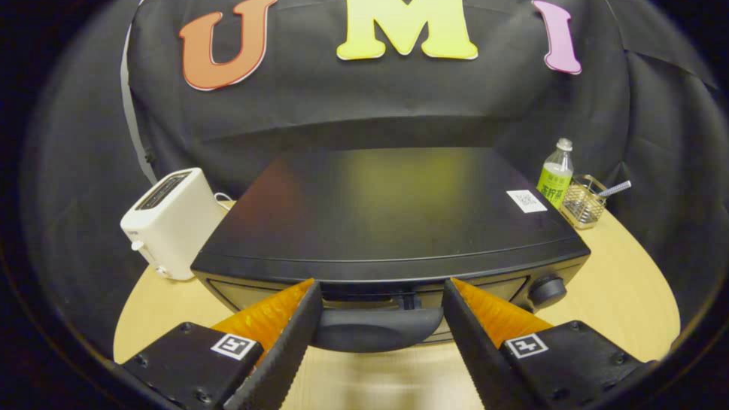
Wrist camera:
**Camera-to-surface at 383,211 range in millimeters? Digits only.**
197

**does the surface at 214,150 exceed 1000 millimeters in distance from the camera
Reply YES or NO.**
NO

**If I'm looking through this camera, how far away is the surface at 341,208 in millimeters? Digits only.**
205

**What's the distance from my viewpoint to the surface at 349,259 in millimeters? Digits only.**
155

